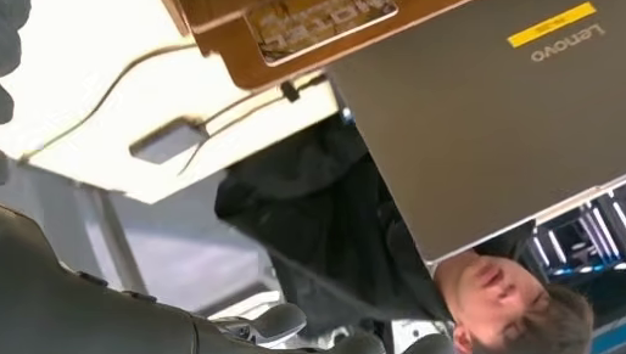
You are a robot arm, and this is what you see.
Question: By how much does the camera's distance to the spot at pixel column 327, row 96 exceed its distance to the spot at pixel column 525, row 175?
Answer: 30.2 cm

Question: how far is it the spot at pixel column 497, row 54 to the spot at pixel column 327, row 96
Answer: 27.3 cm

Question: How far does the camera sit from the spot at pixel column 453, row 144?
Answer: 38.0 cm

